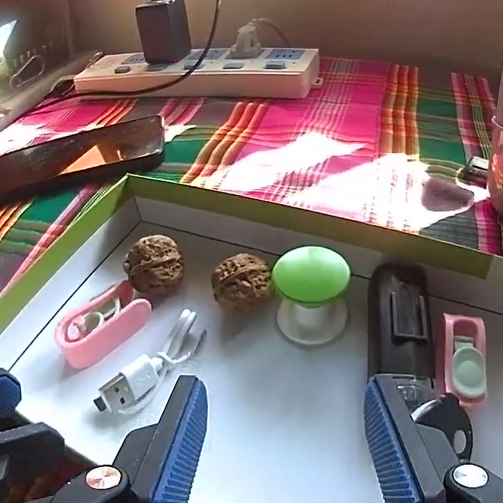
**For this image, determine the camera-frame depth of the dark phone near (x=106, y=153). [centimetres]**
about 32.6 centimetres

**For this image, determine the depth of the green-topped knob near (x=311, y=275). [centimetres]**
about 19.3 centimetres

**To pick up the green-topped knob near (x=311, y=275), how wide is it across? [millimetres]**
about 33 millimetres

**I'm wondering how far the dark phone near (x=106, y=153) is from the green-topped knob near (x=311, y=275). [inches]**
about 8.5 inches

